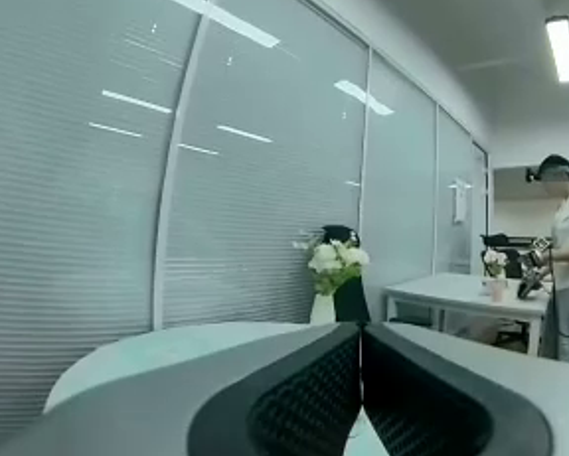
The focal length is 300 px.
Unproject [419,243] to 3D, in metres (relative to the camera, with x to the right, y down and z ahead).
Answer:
(1.075, 0.154, 2.249)

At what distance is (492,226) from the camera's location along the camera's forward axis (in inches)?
153.62

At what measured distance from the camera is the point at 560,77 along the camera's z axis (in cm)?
207.2

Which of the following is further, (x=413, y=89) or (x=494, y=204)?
(x=494, y=204)

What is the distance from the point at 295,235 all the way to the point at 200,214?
0.474m

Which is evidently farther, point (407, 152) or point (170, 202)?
point (407, 152)

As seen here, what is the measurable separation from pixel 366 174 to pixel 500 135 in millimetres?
3543

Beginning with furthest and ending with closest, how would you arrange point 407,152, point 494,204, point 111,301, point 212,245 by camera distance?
point 494,204, point 407,152, point 212,245, point 111,301

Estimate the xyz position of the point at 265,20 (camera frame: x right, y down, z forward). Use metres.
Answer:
(-0.137, -0.970, 1.235)

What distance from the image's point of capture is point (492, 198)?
393.0 centimetres

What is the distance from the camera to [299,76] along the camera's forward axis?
1.387 metres

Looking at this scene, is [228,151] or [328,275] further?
[228,151]

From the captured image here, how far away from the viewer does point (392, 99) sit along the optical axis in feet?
6.329

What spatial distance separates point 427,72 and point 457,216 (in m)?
1.565

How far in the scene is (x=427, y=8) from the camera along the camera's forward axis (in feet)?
7.534

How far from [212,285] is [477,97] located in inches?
162.33

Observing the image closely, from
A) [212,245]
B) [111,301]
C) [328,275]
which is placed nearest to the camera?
[328,275]

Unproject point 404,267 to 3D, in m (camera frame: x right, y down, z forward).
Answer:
(0.868, 0.316, 2.103)

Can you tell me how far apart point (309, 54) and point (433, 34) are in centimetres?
200.8

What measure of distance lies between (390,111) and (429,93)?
796mm

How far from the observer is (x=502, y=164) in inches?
143.78

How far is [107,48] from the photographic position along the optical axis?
0.884 meters

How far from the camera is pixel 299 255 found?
57.68 inches
